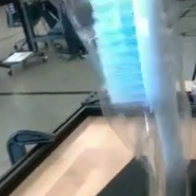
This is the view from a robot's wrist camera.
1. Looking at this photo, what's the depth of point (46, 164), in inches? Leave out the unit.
22.0
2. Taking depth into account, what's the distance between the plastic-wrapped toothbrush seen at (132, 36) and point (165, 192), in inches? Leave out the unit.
1.8
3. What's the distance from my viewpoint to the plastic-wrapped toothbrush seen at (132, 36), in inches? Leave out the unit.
3.8
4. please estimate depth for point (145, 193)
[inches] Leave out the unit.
3.2
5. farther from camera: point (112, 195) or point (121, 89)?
point (121, 89)
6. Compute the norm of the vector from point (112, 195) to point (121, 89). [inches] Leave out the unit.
1.4
